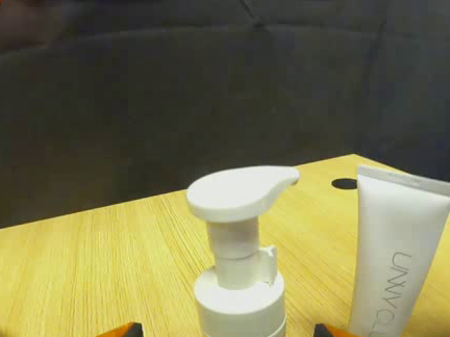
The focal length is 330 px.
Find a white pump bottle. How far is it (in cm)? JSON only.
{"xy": [230, 197], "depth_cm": 12.9}
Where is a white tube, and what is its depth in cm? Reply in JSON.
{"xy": [406, 202], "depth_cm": 15.9}
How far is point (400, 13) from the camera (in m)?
0.566
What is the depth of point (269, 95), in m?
0.570
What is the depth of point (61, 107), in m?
0.462
